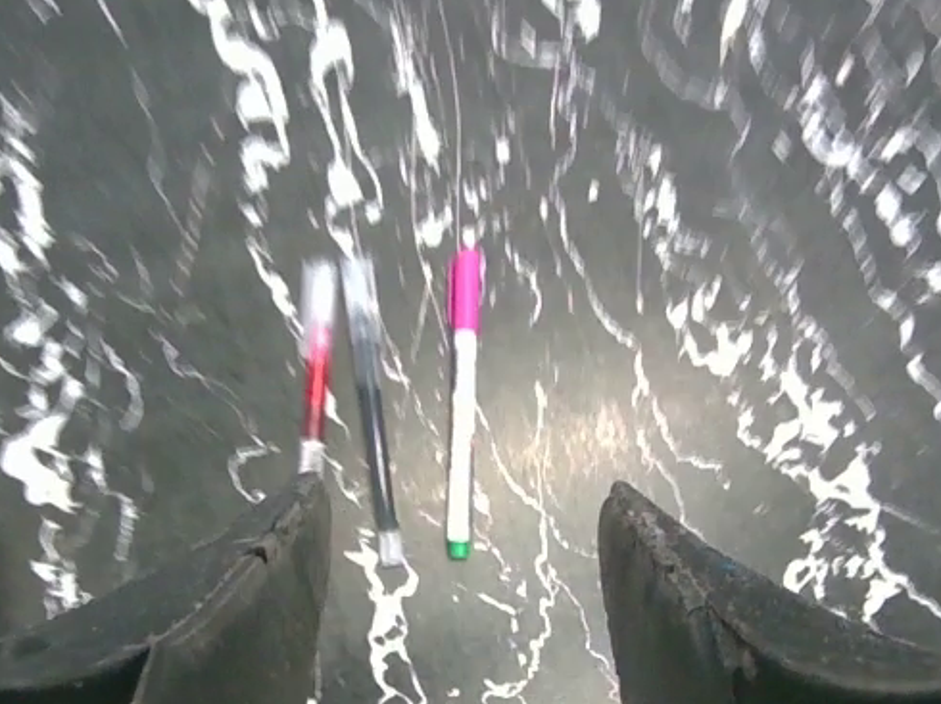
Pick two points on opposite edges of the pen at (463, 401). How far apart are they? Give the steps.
Physical size ≈ 14.2 cm
Edges: (460, 559), (466, 250)
Size in pixels = √((466 − 460)² + (559 − 250)²) = 309 px
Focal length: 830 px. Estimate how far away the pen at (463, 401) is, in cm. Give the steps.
Depth = focal length × physical size ÷ size in pixels = 830 × 14.2 ÷ 309 = 38.1 cm
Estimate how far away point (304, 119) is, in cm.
40.5
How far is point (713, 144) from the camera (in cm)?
41.9
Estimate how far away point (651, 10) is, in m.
0.43
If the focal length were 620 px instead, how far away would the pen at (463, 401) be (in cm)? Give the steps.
Depth = focal length × physical size ÷ size in pixels = 620 × 14.2 ÷ 309 = 28.5 cm
